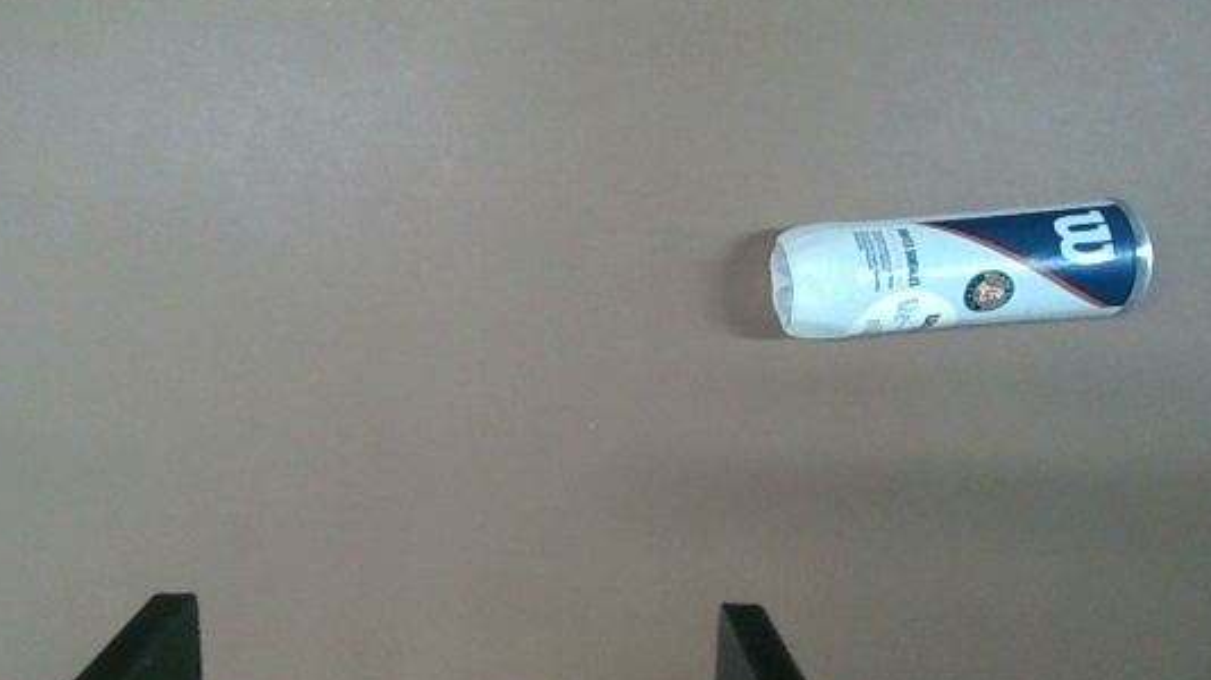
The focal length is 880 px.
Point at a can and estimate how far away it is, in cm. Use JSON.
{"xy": [1060, 259], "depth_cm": 53.4}
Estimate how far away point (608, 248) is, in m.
0.618
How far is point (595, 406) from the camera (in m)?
0.630
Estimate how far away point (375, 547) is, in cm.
65.1
